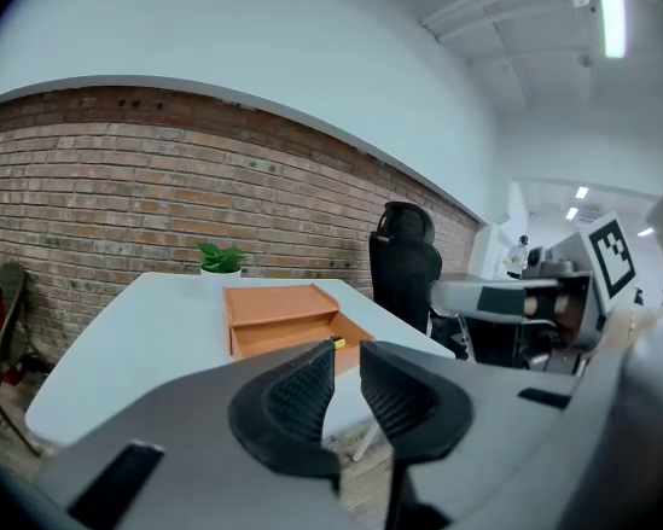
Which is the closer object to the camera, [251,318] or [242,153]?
[251,318]

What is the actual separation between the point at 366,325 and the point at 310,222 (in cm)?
58.8

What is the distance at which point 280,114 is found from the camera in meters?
0.62

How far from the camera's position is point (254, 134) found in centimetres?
65.8

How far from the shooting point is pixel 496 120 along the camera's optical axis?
1543 millimetres

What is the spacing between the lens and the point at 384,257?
837 millimetres

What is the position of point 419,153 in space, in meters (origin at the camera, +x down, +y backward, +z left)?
(-0.715, -0.966, -0.559)

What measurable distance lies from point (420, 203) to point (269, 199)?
3.678 feet

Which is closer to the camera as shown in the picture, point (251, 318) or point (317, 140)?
point (251, 318)

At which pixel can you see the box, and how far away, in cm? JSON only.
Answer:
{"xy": [277, 303], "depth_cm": 39.9}

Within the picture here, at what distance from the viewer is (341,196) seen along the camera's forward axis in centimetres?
94.0

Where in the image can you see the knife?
(338, 343)

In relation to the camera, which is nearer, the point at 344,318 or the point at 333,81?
the point at 344,318

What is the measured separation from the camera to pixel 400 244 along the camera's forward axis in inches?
27.32

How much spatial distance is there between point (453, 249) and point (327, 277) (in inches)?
61.69

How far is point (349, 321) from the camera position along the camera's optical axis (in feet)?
1.34

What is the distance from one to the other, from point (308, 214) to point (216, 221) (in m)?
0.42

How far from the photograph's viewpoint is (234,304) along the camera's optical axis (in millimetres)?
356

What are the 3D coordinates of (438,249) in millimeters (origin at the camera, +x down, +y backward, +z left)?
(-143, -1592, -1044)
